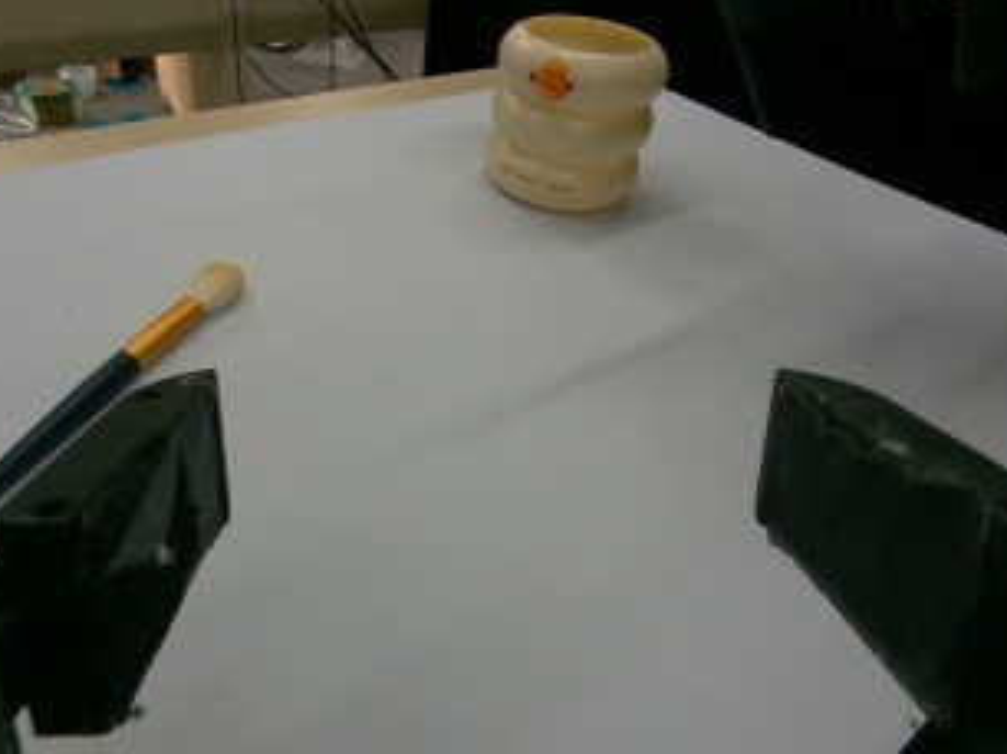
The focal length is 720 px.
The z-distance from the camera to the makeup brush is 34.2 cm.
The breadth of the cup located at (584, 67) is about 9.7 cm.
The depth of the cup located at (584, 67) is 39.9 cm.
